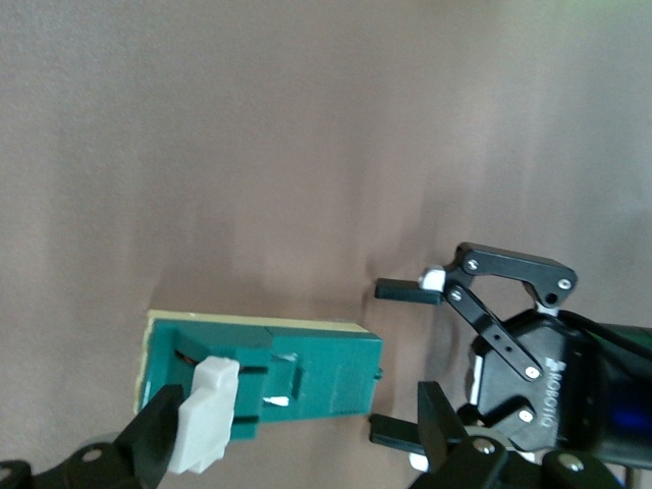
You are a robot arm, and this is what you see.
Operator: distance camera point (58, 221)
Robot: Its depth is about 6.5 inches.
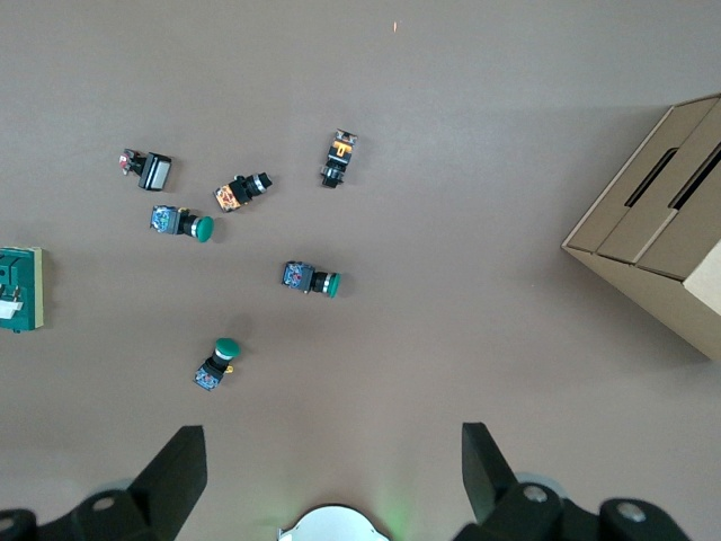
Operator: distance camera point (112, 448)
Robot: Its depth is about 27.7 inches.
